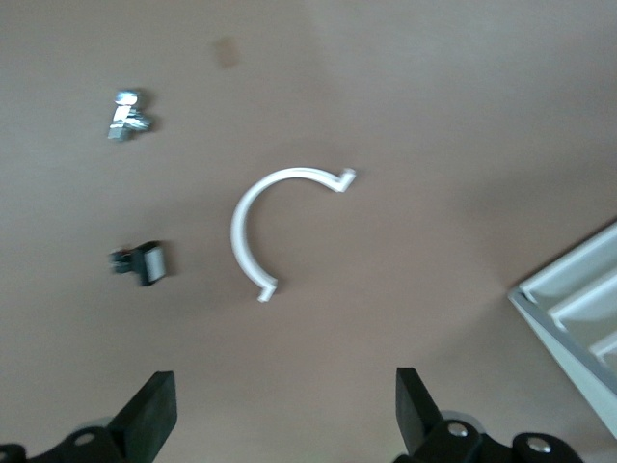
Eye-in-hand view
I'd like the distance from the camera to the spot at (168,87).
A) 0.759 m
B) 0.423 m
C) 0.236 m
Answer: B) 0.423 m
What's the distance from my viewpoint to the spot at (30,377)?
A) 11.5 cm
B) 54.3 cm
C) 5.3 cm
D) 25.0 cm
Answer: B) 54.3 cm
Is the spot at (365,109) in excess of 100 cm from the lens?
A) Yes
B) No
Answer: B) No
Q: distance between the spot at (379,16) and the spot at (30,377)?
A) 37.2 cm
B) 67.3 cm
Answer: B) 67.3 cm
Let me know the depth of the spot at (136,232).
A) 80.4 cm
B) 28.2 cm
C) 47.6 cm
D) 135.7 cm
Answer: C) 47.6 cm
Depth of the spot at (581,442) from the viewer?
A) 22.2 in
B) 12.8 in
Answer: A) 22.2 in
